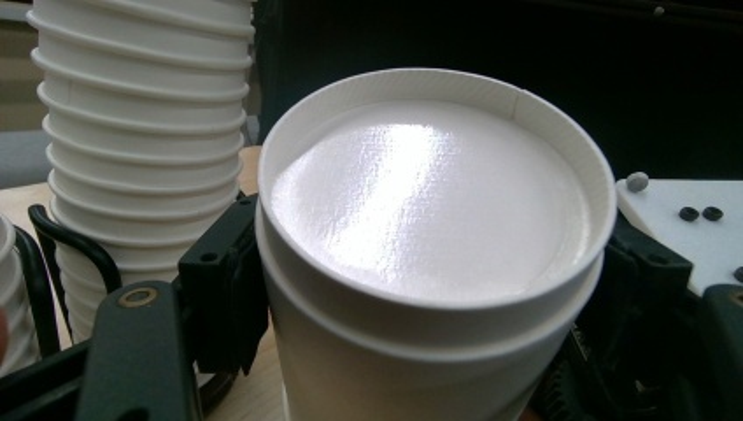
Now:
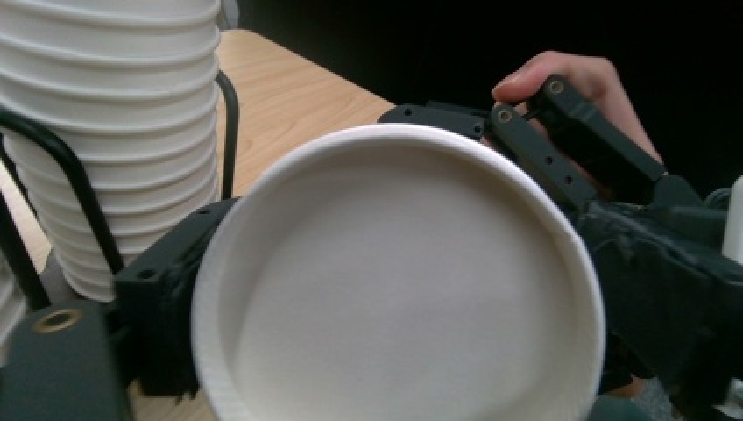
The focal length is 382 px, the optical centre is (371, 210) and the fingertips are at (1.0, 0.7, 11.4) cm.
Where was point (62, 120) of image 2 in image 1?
[109, 236]
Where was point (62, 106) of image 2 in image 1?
[111, 224]
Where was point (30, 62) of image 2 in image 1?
[94, 192]
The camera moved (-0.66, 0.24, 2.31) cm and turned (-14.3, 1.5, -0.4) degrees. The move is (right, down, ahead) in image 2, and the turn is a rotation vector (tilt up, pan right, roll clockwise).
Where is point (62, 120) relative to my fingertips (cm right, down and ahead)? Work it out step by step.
In image 1: (109, 236)
Lens distortion: small
With the camera's turn undone = (109, 236) rotated by (14.3, -1.5, 0.4) degrees = (90, 137)
Shift in x = 90 - 62 = 28 px
Pixels from centre = 90 - 371 = -281 px
Depth = (focal length * move right - pixels from centre * move ahead) / shift = (382 * (-0.66) - (-281) * 2.31) / 28 = (-252.12 - (-649.11)) / 28 = 396.99 / 28 = 14.2 cm
Right of the camera = (x - centre x) * depth / focal length = (62 - 371) * 14.2 / 382 = -11.5 cm
Down from the camera = (y - centre y) * depth / focal length = (120 - 210) * 14.2 / 382 = -3.3 cm
From the fingertips = (right, down, depth) - fingertips = (-11.5, -3.3, 14.2) - (1.0, 0.7, 11.4) = (-12.5, -4.0, 2.8) cm
Between the fingers? no
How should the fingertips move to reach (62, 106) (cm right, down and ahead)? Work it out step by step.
In image 1: (111, 224)
Lens distortion: small
With the camera's turn undone = (111, 224) rotated by (14.3, -1.5, 0.4) degrees = (90, 125)
Shift in x = 90 - 62 = 28 px
Pixels from centre = 90 - 371 = -281 px
Depth = (focal length * move right - pixels from centre * move ahead) / shift = (382 * (-0.66) - (-281) * 2.31) / 28 = (-252.12 - (-649.11)) / 28 = 396.99 / 28 = 14.2 cm
Right of the camera = (x - centre x) * depth / focal length = (62 - 371) * 14.2 / 382 = -11.5 cm
Down from the camera = (y - centre y) * depth / focal length = (106 - 210) * 14.2 / 382 = -3.9 cm
From the fingertips = (right, down, depth) - fingertips = (-11.5, -3.9, 14.2) - (1.0, 0.7, 11.4) = (-12.5, -4.6, 2.8) cm
Between the fingers? no
